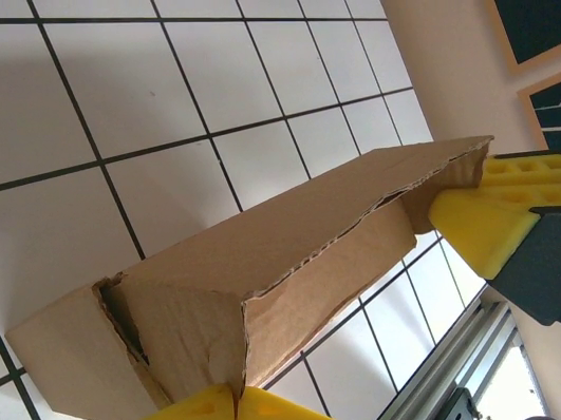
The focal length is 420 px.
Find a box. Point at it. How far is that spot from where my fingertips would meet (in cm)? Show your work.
Where the fingertips would meet: at (232, 407), depth ~ 9.4 cm
Box: at (222, 306), depth ~ 8.2 cm
Forward = object depth - fingertip depth = 8.2 - 9.4 = -1.2 cm
Right of the fingertips ~ -0.2 cm
Down from the fingertips ~ -2.4 cm
Straight-line distance = sqrt(forward**2 + right**2 + down**2) = sqrt((-1.2)**2 + (-0.2)**2 + (-2.4)**2) = 2.7 cm
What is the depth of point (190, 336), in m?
0.095
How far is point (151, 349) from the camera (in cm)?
11.2
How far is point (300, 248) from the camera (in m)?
0.093
